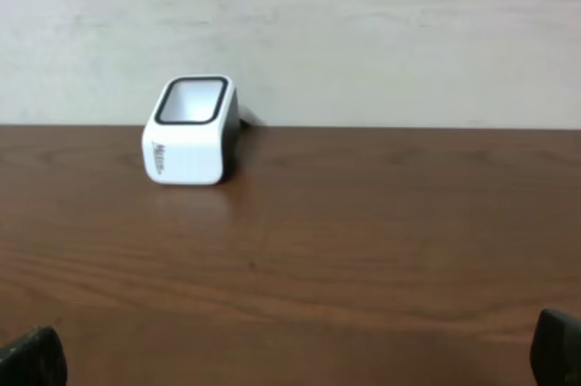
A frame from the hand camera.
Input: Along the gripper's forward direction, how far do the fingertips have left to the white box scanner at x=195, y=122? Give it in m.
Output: About 0.394 metres, forward only.
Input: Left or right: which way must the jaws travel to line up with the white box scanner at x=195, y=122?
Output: That's left.
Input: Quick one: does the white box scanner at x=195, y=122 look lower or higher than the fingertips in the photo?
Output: In the photo, the white box scanner at x=195, y=122 appears higher than the fingertips.
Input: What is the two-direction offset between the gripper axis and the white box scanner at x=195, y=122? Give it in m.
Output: It's 0.098 metres to the left and 0.063 metres down in the gripper's frame.
